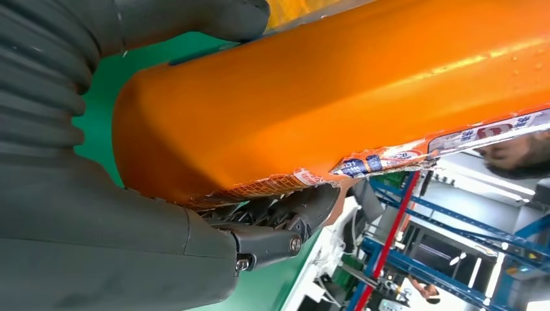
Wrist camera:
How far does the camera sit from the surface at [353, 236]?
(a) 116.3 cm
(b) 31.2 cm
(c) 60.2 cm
a
